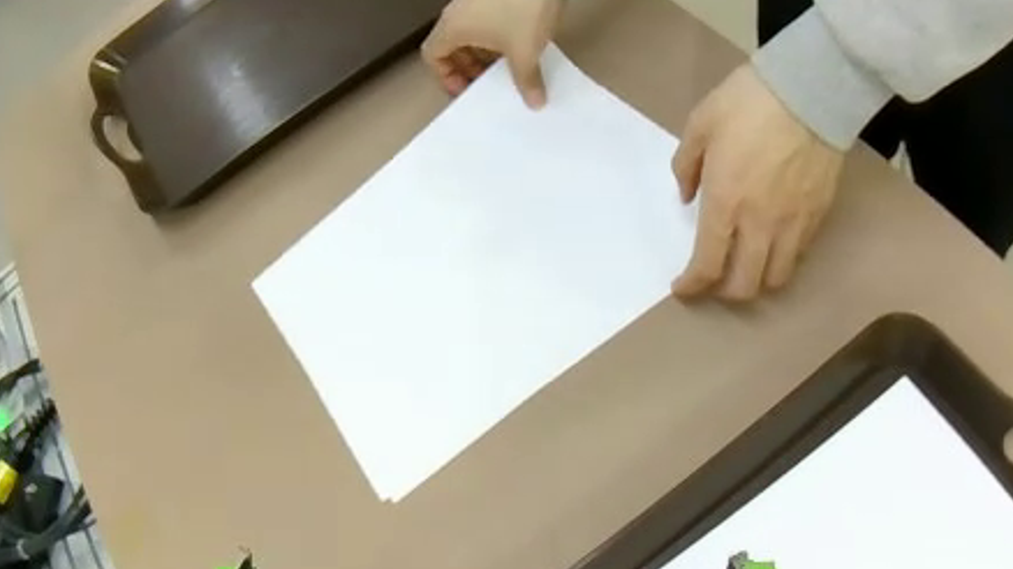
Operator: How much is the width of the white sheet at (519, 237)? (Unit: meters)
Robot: Around 0.301 m, I'd say.
